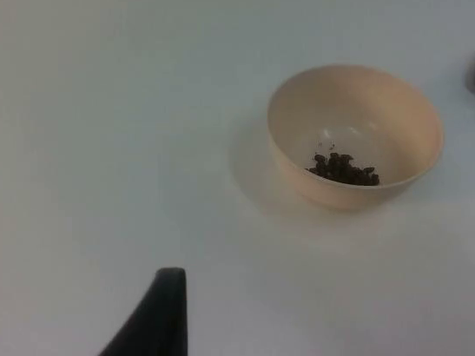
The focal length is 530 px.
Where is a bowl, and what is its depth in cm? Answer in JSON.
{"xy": [356, 110], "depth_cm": 51.8}
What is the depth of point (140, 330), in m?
0.09
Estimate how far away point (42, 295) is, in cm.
42.5
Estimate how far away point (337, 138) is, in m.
0.53
